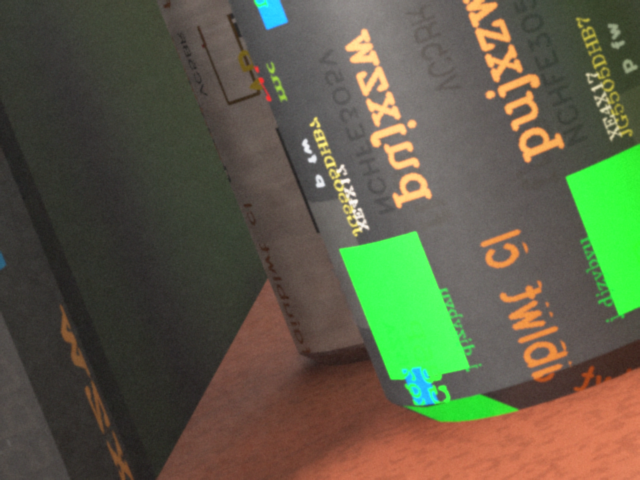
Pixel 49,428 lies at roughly 16 in from the camera.
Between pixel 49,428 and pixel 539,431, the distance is 3 in.
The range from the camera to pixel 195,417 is 22 in.
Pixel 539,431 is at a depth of 16 in.
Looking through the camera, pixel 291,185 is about 21 in away.
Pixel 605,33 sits 16 in from the camera.
